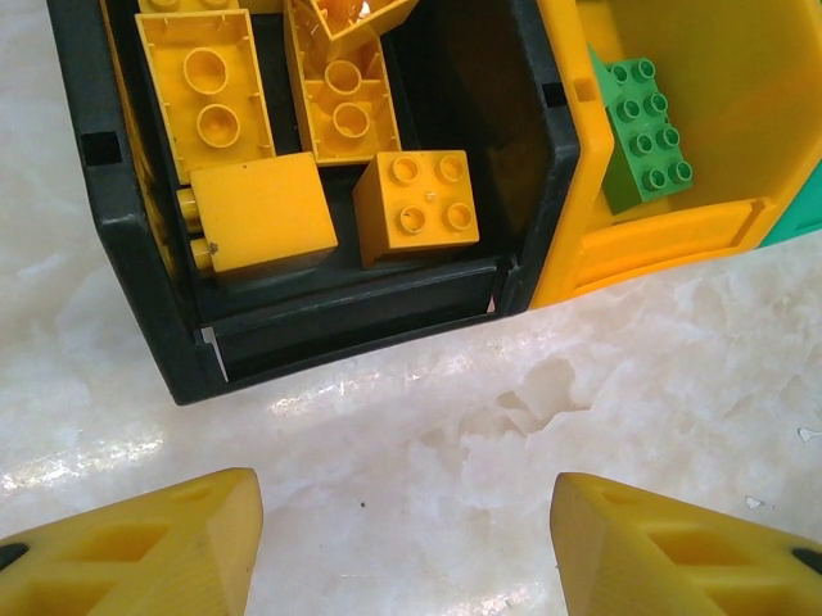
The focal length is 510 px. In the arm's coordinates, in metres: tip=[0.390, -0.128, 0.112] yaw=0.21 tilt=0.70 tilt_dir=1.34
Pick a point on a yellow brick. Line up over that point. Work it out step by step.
Yellow brick: at (261, 208)
Going straight down, the gripper lands at: (315, 448)
Gap right in the picture ≈ -0.026 m
Gap up in the picture ≈ 0.075 m
Picture right, in the arm's axes = (cos(yaw), sin(yaw)) = (cos(0.21), sin(0.21)) = (0.978, 0.208)
Picture up, in the arm's axes = (-sin(yaw), cos(yaw)) = (-0.208, 0.978)
Move = gap right × picture right + gap up × picture up = -0.026 × (0.978, 0.208) + 0.075 × (-0.208, 0.978) = (-0.041, 0.068) m
Target = tip + move = (0.390, -0.128) + (-0.041, 0.068) = (0.349, -0.060) m
Distance to move = √((-0.041)² + 0.068²) = 0.079 m
Lined up already (within 0.02 m)? 0.079 ≥ 0.02, so no
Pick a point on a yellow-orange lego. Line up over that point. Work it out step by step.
Yellow-orange lego: at (412, 195)
Going straight down, the gripper lands at: (315, 448)
Gap right in the picture ≈ 0.021 m
Gap up in the picture ≈ 0.083 m
Picture right, in the arm's axes = (cos(yaw), sin(yaw)) = (cos(0.21), sin(0.21)) = (0.978, 0.208)
Picture up, in the arm's axes = (-sin(yaw), cos(yaw)) = (-0.208, 0.978)
Move = gap right × picture right + gap up × picture up = 0.021 × (0.978, 0.208) + 0.083 × (-0.208, 0.978) = (0.003, 0.086) m
Target = tip + move = (0.390, -0.128) + (0.003, 0.086) = (0.393, -0.042) m
Distance to move = √(0.003² + 0.086²) = 0.086 m
Lined up already (within 0.02 m)? 0.086 ≥ 0.02, so no
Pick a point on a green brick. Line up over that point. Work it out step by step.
Green brick: at (649, 170)
Going straight down, the gripper lands at: (315, 448)
Gap right in the picture ≈ 0.133 m
Gap up in the picture ≈ 0.115 m
Picture right, in the arm's axes = (cos(yaw), sin(yaw)) = (cos(0.21), sin(0.21)) = (0.978, 0.208)
Picture up, in the arm's axes = (-sin(yaw), cos(yaw)) = (-0.208, 0.978)
Move = gap right × picture right + gap up × picture up = 0.133 × (0.978, 0.208) + 0.115 × (-0.208, 0.978) = (0.106, 0.140) m
Target = tip + move = (0.390, -0.128) + (0.106, 0.140) = (0.496, 0.012) m
Distance to move = √(0.106² + 0.140²) = 0.176 m
Lined up already (within 0.02 m)? 0.176 ≥ 0.02, so no
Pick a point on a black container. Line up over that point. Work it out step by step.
Black container: at (472, 67)
Going straight down, the gripper lands at: (315, 448)
Gap right in the picture ≈ 0.035 m
Gap up in the picture ≈ 0.122 m
Picture right, in the arm's axes = (cos(yaw), sin(yaw)) = (cos(0.21), sin(0.21)) = (0.978, 0.208)
Picture up, in the arm's axes = (-sin(yaw), cos(yaw)) = (-0.208, 0.978)
Move = gap right × picture right + gap up × picture up = 0.035 × (0.978, 0.208) + 0.122 × (-0.208, 0.978) = (0.009, 0.127) m
Target = tip + move = (0.390, -0.128) + (0.009, 0.127) = (0.399, -0.001) m
Distance to move = √(0.009² + 0.127²) = 0.127 m
Lined up already (within 0.02 m)? 0.127 ≥ 0.02, so no
